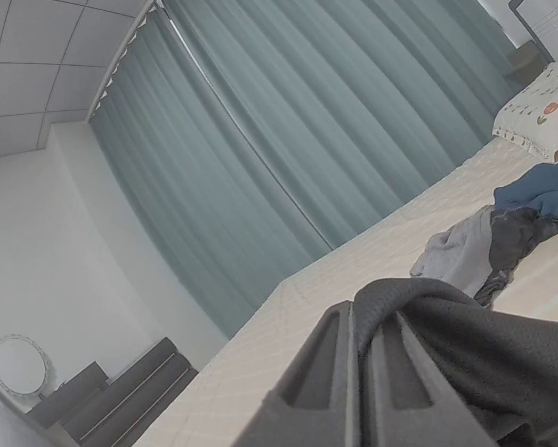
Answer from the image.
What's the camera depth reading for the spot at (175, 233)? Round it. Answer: 2.7 meters
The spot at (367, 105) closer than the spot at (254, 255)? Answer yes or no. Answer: yes
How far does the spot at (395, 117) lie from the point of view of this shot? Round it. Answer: 1.4 meters
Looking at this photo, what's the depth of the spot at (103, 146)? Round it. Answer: 2.9 meters
